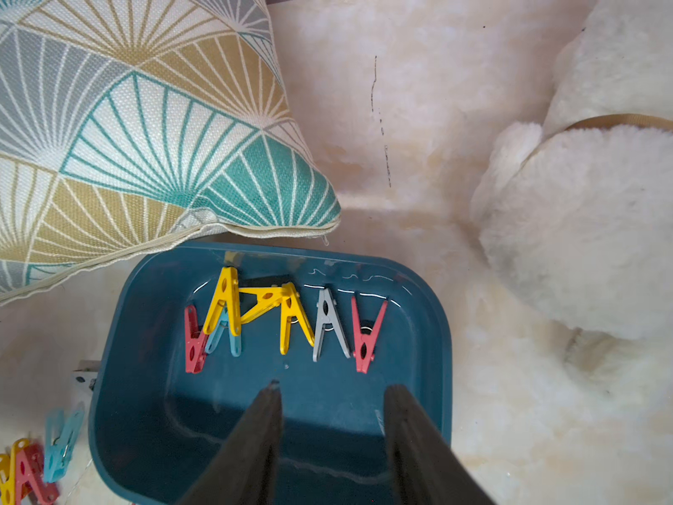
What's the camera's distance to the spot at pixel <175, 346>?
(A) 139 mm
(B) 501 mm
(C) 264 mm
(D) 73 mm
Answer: C
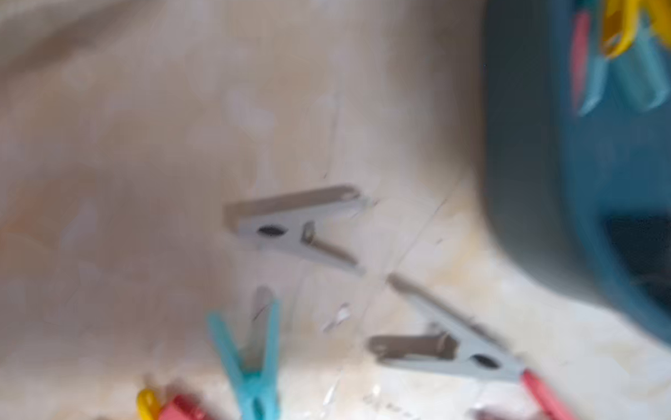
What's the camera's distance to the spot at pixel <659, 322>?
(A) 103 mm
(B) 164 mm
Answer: A
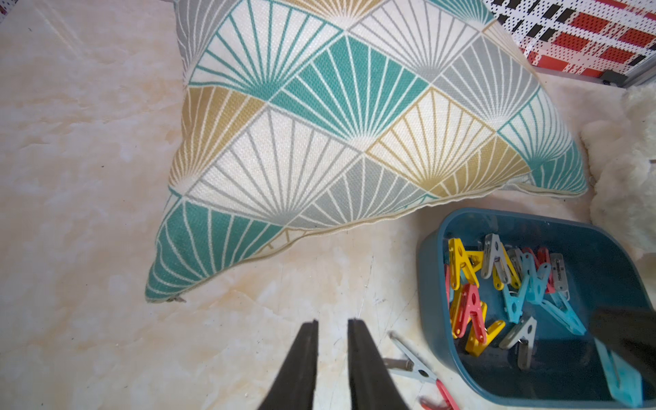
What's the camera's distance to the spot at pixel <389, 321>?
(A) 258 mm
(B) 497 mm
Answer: A
